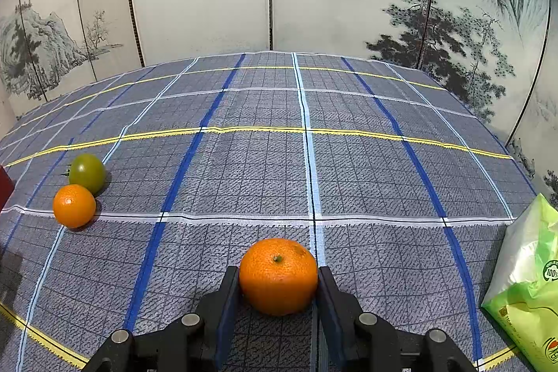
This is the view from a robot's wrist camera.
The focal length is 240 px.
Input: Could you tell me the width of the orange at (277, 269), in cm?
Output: The orange at (277, 269): about 3.5 cm.
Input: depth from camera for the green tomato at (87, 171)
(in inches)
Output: The depth is 6.0 in.
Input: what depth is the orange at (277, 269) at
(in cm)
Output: Looks like 10.2 cm.
